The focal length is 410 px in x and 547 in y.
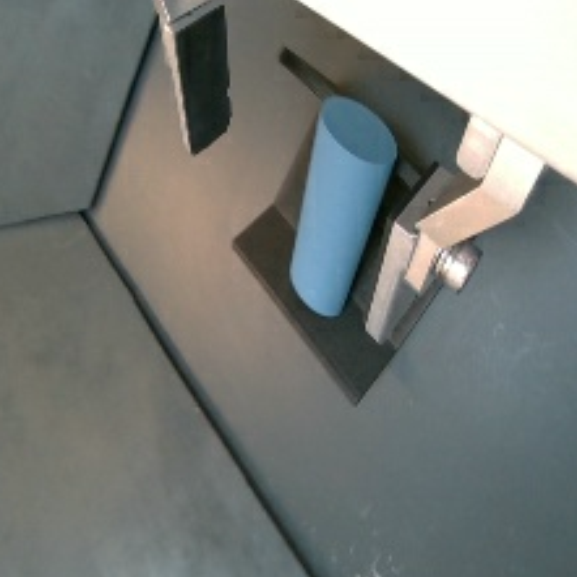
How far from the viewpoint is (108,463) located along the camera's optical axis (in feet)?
1.091

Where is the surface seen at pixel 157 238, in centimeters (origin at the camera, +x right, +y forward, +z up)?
(-12.2, 37.3, 3.5)

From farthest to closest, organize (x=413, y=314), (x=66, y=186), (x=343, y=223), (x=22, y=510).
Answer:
(x=66, y=186) > (x=22, y=510) > (x=413, y=314) > (x=343, y=223)

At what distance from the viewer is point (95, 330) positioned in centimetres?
37.3

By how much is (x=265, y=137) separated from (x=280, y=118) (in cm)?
1.6

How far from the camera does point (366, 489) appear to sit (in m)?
0.296

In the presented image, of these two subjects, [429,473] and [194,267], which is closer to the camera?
[429,473]

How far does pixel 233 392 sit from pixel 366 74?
21.3 centimetres

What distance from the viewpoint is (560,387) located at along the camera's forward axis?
0.236 meters

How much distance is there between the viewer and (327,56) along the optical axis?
284mm

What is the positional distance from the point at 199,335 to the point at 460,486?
0.724 ft

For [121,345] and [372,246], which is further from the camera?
[121,345]

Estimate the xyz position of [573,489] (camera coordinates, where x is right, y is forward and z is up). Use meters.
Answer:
(0.160, 0.237, -0.085)

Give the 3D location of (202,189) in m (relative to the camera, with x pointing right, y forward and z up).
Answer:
(-0.074, 0.344, 0.063)

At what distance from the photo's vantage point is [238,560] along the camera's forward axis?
313 mm

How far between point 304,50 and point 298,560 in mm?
290

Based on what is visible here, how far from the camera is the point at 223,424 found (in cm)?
35.4

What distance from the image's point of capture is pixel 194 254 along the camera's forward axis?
1.161 feet

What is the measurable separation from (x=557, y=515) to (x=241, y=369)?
22.3 centimetres

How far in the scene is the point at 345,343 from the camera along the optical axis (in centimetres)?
26.8

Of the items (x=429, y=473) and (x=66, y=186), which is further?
(x=66, y=186)

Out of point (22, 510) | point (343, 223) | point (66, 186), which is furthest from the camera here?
point (66, 186)

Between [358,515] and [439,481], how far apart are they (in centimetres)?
6.3
